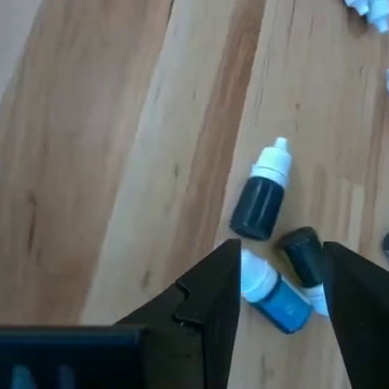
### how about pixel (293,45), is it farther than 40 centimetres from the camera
no

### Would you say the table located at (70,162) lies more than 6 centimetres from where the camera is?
yes

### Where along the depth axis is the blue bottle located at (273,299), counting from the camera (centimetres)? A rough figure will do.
The blue bottle located at (273,299) sits about 14 centimetres away.

